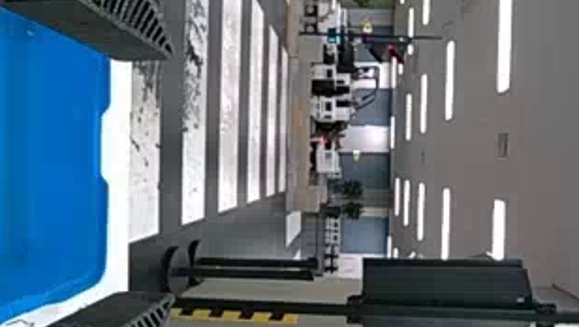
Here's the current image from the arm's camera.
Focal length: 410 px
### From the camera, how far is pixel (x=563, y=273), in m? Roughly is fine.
2.8 meters

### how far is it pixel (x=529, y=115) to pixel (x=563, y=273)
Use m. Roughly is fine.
1.5 meters

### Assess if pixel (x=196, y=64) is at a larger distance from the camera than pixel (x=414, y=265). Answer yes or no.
Yes

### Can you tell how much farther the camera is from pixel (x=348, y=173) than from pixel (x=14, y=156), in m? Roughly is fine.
12.6 meters

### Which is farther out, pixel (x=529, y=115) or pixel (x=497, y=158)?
Pixel (x=497, y=158)

